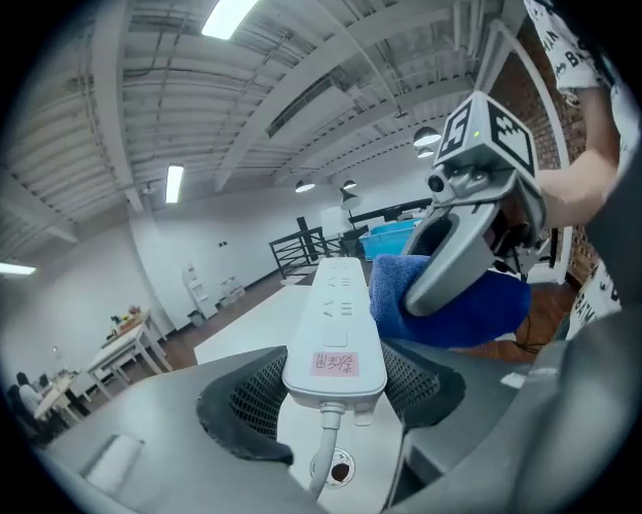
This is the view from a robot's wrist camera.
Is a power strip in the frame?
Yes.

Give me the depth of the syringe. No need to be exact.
I can't tell, because I don't see any syringe.

